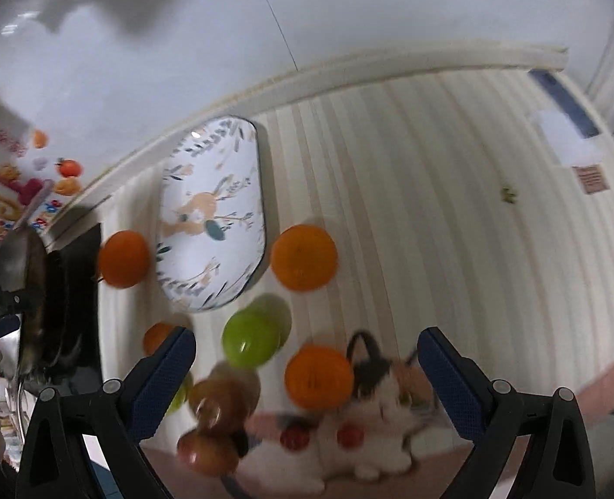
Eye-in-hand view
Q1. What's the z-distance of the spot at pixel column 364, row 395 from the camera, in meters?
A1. 0.233 meters

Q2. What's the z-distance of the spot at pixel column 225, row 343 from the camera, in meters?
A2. 0.240 meters

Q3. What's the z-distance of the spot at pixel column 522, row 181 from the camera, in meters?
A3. 0.241 meters

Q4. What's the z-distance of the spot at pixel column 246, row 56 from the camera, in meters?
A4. 0.278 meters

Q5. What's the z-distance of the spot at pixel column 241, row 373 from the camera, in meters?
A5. 0.271 meters

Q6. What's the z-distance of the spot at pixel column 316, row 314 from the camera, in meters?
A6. 0.269 meters

